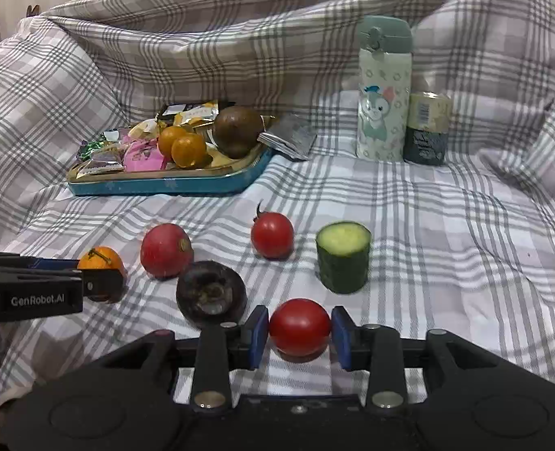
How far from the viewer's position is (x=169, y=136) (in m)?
0.319

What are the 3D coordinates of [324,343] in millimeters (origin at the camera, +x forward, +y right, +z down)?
(131, 21, 54)

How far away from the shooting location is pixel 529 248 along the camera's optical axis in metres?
0.210

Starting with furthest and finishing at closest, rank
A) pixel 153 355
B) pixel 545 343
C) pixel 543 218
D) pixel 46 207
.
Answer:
1. pixel 46 207
2. pixel 543 218
3. pixel 545 343
4. pixel 153 355

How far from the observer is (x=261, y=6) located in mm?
376

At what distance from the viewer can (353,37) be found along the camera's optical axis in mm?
353

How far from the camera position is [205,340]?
0.279 feet

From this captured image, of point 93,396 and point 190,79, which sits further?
point 190,79

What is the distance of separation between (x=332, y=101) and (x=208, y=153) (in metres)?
0.211

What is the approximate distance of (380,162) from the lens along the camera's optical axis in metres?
0.357

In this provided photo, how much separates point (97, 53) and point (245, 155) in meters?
0.411

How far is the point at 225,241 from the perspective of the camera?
255 millimetres

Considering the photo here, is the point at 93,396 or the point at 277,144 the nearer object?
the point at 93,396

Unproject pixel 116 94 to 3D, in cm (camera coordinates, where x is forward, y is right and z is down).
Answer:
(48.8, -31.3, -25.4)

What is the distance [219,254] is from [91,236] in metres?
0.143

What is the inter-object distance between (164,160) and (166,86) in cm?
22.7

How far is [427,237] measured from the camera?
238 millimetres

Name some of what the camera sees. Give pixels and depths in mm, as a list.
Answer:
- tin tray (163, 186): 328 mm
- tomato (300, 327): 127 mm
- mandarin (100, 259): 203 mm
